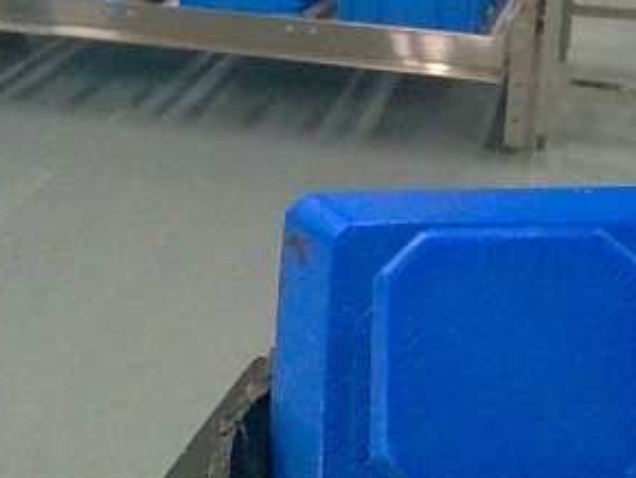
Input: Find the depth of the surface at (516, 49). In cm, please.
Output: 204.2 cm
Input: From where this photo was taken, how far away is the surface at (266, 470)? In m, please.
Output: 0.080 m
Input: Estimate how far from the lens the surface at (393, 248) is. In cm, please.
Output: 8.0 cm
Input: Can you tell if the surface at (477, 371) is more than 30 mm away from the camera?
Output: yes
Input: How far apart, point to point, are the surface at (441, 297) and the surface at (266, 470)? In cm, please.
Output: 2.2 cm
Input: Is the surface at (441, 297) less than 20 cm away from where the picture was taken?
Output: yes
